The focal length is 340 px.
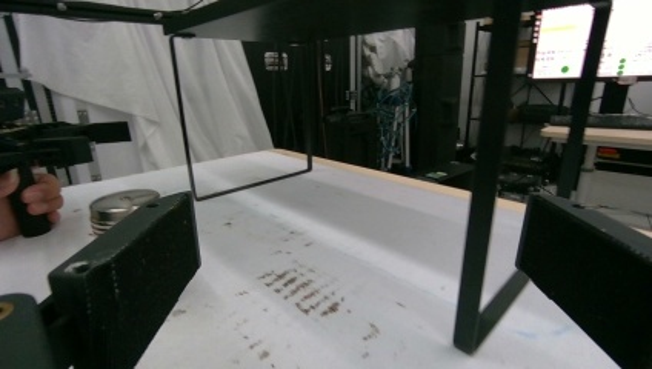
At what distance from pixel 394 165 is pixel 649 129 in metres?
1.872

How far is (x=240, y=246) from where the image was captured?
0.318 metres

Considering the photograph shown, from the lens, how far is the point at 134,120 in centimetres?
169.5

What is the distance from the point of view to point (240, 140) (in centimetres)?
204.8

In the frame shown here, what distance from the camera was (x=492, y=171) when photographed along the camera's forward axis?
0.498ft

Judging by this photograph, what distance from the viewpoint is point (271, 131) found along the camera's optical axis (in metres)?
2.227

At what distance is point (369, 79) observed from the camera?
284.5 centimetres

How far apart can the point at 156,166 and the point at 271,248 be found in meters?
1.706

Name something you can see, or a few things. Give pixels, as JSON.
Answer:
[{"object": "cylinder", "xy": [122, 208]}]

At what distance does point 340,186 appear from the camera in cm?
48.7

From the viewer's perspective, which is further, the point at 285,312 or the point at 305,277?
the point at 305,277

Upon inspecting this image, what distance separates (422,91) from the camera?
8.102 feet

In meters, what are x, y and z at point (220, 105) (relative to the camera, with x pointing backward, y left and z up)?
(-1.940, 0.610, 0.456)

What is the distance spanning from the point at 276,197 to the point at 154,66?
1582 millimetres

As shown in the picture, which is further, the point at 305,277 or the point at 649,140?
the point at 649,140

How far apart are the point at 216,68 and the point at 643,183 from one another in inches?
76.16

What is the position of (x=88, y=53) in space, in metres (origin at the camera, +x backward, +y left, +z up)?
(-1.527, 1.093, 0.602)

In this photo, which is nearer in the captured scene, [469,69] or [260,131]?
[260,131]
